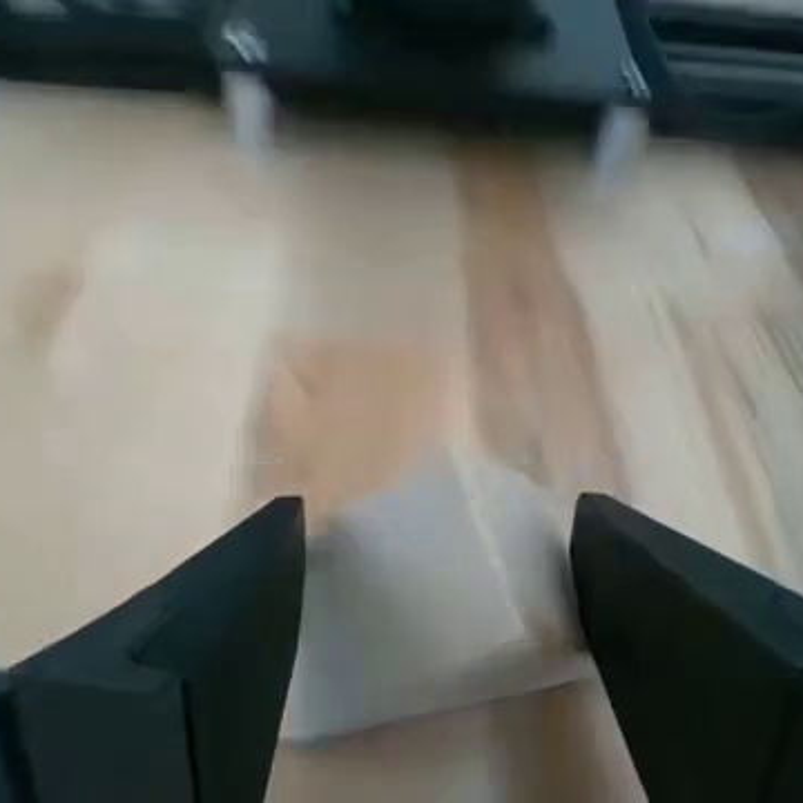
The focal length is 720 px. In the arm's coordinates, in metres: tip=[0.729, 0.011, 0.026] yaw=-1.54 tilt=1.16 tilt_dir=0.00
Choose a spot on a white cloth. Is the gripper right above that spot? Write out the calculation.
White cloth: pixel (418, 585)
Going straight down, the gripper lands at: (440, 535)
Gap right in the picture ≈ -0.003 m
Gap up in the picture ≈ -0.005 m
Picture right, in the arm's axes = (cos(yaw), sin(yaw)) = (cos(-1.54), sin(-1.54)) = (0.031, -1.000)
Picture up, in the arm's axes = (-sin(yaw), cos(yaw)) = (1.000, 0.031)
Move = gap right × picture right + gap up × picture up = -0.003 × (0.031, -1.000) + (-0.005) × (1.000, 0.031) = (-0.005, 0.003) m
Goal = tip + move = (0.729, 0.011) + (-0.005, 0.003) = (0.724, 0.014) m
Distance to move = √((-0.005)² + 0.003²) = 0.006 m
Lined up (within 0.02 m)? 0.006 < 0.02, so yes
